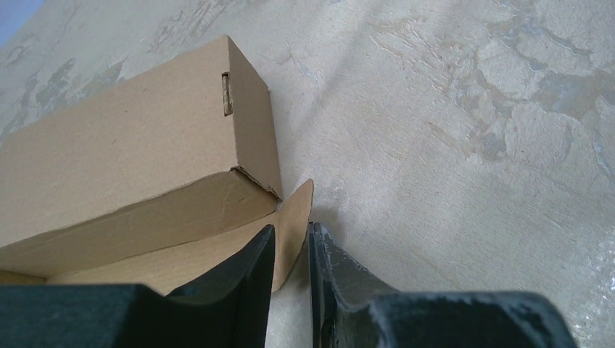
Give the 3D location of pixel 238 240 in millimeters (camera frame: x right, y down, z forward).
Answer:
(-43, 37, 181)

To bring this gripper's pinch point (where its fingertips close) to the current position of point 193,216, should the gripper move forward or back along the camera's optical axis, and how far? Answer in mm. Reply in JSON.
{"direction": "forward", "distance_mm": 20}

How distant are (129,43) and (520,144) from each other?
0.354m

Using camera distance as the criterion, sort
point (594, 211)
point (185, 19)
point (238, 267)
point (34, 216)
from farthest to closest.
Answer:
point (185, 19) > point (34, 216) > point (594, 211) > point (238, 267)

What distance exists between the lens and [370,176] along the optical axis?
0.567ft

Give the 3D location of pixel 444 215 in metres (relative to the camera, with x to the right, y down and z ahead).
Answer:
(0.064, 0.019, 0.152)

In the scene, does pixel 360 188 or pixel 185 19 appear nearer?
pixel 360 188

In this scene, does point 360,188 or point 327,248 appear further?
point 360,188

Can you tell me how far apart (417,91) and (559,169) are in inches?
3.22

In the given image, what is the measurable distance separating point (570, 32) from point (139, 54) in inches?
13.32

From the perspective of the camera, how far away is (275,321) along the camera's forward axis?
0.517ft

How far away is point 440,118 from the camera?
0.568 feet

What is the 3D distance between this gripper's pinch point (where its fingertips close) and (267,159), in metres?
0.048

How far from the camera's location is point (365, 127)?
186 mm

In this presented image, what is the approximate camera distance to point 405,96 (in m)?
0.186

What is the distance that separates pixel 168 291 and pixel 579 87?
0.249 meters

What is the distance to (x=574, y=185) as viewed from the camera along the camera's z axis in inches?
5.48

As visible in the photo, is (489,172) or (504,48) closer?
(489,172)

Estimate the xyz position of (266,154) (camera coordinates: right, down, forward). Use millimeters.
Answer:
(-26, -13, 179)

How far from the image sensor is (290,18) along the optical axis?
0.249 m

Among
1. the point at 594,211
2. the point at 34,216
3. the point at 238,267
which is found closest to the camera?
the point at 238,267

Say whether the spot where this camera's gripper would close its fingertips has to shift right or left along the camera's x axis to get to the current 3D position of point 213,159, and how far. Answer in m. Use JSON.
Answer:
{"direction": "left", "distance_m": 0.038}

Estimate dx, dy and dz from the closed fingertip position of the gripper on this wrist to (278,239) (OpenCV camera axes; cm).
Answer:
(-1.0, 0.9, 1.8)

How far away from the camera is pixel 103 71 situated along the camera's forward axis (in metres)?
0.309

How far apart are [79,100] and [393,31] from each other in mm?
299

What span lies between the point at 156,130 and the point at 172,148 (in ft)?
0.064

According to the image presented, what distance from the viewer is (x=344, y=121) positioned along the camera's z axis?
0.633 ft
